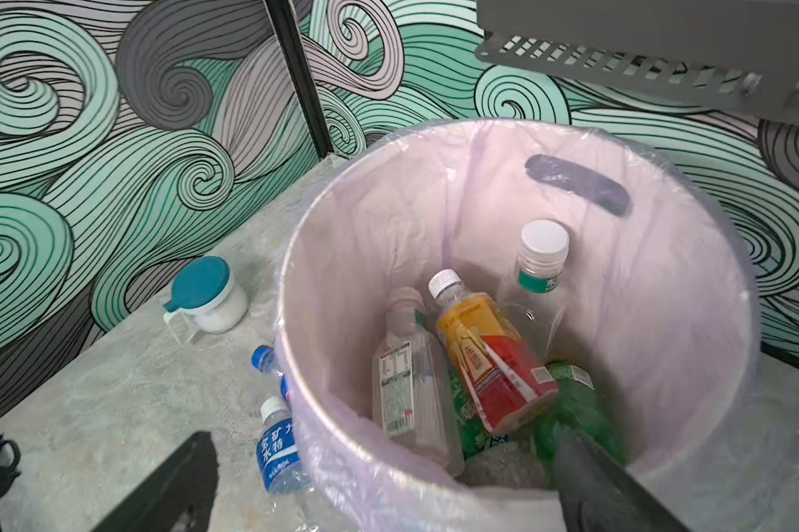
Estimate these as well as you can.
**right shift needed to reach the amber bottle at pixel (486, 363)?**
yes

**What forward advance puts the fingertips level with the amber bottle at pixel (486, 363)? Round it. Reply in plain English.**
About 17 cm along the axis.

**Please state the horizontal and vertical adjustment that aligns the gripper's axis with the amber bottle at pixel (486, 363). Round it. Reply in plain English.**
The gripper should go 8 cm to the right and 14 cm down.

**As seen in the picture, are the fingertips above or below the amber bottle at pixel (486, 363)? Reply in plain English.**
The fingertips appear below the amber bottle at pixel (486, 363) in the picture.

